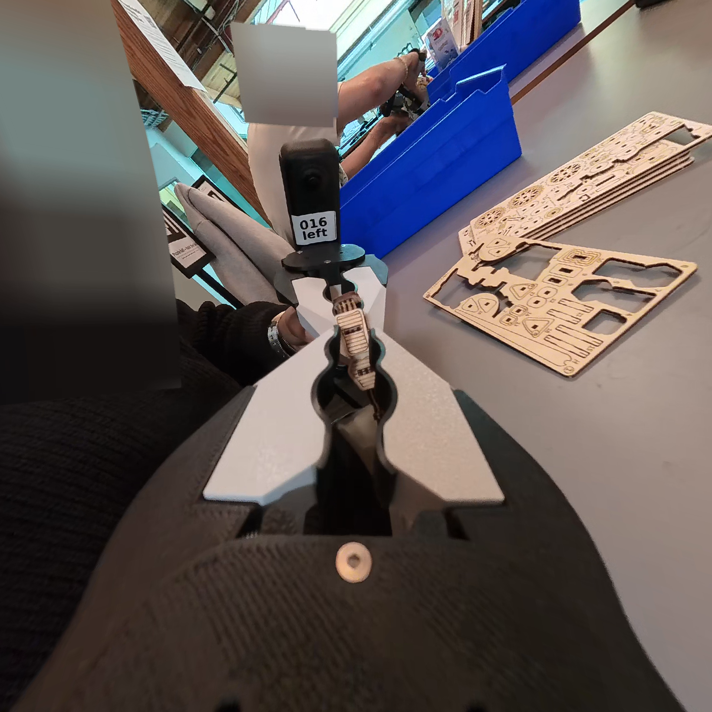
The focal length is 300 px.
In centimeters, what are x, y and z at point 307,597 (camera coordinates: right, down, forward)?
(-0.7, 3.7, 4.6)

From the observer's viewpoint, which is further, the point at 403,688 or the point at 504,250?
the point at 504,250

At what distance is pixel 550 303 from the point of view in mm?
207

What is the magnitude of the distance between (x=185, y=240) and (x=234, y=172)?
1036mm

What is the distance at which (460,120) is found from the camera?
1.223 feet

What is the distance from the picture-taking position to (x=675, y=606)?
10.1 centimetres

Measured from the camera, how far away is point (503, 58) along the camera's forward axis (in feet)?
2.16

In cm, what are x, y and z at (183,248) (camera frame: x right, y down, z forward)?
(-47.5, -29.6, 82.3)

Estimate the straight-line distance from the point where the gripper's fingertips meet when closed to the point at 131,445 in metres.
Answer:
0.17

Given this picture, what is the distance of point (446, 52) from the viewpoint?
82.0 cm

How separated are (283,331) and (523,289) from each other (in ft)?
0.74

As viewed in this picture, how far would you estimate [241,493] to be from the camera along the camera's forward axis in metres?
0.06

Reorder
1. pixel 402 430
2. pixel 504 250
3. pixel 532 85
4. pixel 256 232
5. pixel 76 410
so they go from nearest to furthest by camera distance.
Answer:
pixel 402 430 → pixel 76 410 → pixel 504 250 → pixel 532 85 → pixel 256 232

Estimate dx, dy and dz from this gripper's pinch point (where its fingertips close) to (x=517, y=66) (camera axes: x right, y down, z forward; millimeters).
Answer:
(366, -638, 522)

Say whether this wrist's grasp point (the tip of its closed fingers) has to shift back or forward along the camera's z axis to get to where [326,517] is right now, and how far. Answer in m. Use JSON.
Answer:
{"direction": "forward", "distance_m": 0.066}

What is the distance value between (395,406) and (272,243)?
1.04m

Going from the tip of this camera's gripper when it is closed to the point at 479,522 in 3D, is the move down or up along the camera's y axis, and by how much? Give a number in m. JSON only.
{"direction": "down", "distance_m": 0.048}

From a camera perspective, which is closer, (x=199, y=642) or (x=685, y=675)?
(x=199, y=642)

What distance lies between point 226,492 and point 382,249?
1.544 feet

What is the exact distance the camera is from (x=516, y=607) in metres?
0.04

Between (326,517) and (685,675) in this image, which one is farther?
(326,517)

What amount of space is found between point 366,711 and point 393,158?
680mm

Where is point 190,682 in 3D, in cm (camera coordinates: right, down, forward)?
(-2.1, 4.2, 3.8)

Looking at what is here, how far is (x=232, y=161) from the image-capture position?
1.59m

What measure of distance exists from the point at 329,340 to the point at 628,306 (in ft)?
0.60

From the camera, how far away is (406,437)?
0.255ft

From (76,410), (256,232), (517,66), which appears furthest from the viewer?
(256,232)
